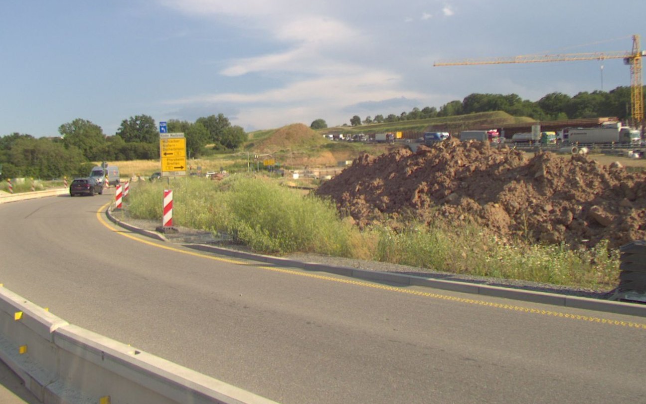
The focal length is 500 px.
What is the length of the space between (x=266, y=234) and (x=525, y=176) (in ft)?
24.6

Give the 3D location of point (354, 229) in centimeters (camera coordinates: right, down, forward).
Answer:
(70, 60, 1169)

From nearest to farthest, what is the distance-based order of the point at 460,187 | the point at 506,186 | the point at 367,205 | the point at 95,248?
1. the point at 95,248
2. the point at 506,186
3. the point at 460,187
4. the point at 367,205

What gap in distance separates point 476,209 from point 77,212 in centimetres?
1985

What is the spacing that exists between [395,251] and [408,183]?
26.2 feet

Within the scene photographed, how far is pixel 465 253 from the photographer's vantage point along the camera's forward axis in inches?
353

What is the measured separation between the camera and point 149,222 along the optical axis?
57.5ft

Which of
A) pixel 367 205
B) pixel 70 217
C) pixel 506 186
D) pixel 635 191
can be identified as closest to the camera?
pixel 635 191

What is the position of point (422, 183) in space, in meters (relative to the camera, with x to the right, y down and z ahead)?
(3.21, -0.59, 16.63)

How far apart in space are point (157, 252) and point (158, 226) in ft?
19.0

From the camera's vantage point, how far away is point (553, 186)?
1303cm

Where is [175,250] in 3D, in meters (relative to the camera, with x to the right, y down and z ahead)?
(-3.35, 1.06, 11.10)

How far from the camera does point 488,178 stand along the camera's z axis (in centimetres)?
1515

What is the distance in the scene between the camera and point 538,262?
356 inches

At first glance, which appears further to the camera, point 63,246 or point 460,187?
point 460,187

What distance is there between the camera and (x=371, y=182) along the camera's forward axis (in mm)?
21365

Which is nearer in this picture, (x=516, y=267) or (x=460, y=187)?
(x=516, y=267)

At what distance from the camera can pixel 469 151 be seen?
17.1 m

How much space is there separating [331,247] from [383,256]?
3.34 feet

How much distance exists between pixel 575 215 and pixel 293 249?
6518 millimetres

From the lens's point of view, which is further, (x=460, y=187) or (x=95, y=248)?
(x=460, y=187)

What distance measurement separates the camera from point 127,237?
13555 mm

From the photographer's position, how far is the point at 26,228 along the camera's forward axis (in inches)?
616
